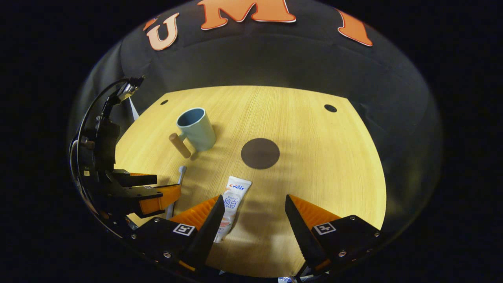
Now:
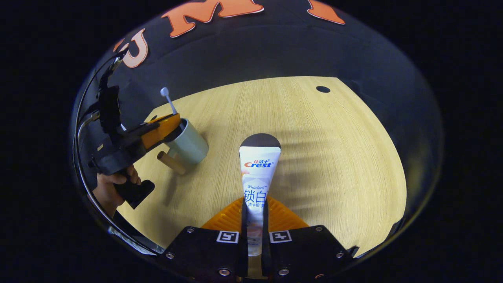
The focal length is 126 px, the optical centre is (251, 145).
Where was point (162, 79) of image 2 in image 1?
[182, 67]
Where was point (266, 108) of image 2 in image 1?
[274, 116]
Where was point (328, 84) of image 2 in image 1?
[336, 104]
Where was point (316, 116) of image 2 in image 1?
[317, 132]
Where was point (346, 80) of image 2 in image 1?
[355, 102]
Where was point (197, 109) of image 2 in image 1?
[209, 102]
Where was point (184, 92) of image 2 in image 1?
[199, 84]
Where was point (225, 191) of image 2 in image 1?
[221, 183]
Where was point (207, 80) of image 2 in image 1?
[224, 77]
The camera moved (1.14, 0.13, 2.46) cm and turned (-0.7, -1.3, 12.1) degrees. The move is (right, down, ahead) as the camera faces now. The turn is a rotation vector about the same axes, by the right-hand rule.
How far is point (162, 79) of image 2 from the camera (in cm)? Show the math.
In image 1: (182, 67)
Lens distortion: too large to triangulate
Depth ≈ 42.8 cm
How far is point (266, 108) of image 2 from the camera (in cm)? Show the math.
In image 1: (274, 116)
Lens distortion: too large to triangulate
Depth ≈ 30.9 cm
